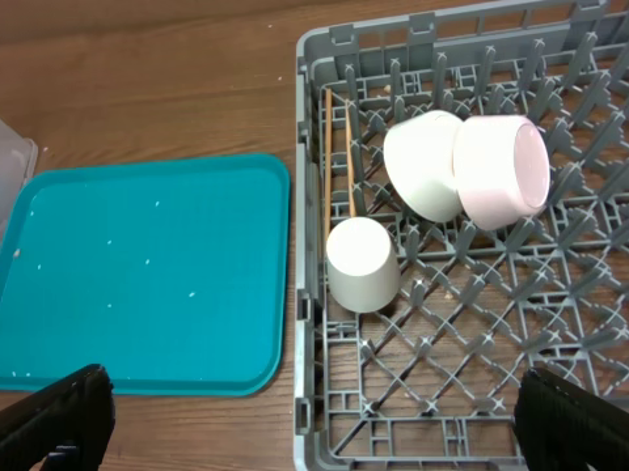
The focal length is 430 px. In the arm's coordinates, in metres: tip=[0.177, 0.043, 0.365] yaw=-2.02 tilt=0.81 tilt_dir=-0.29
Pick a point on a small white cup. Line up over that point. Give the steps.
Small white cup: pixel (362, 267)
Going straight down, the gripper lands at: (373, 397)
Gap right in the image ≈ -0.001 m
Gap up in the image ≈ 0.103 m
Image right, in the arm's axes = (cos(yaw), sin(yaw)) = (cos(-2.02), sin(-2.02)) = (-0.434, -0.901)
Image up, in the arm's axes = (-sin(yaw), cos(yaw)) = (0.901, -0.434)
Move = gap right × image right + gap up × image up = -0.001 × (-0.434, -0.901) + 0.103 × (0.901, -0.434) = (0.093, -0.044) m
Goal = tip + move = (0.177, 0.043) + (0.093, -0.044) = (0.270, -0.001) m
Length of the move = √(0.093² + (-0.044)²) = 0.103 m
Lined up before the move (within 0.02 m)? 0.103 ≥ 0.02, so no
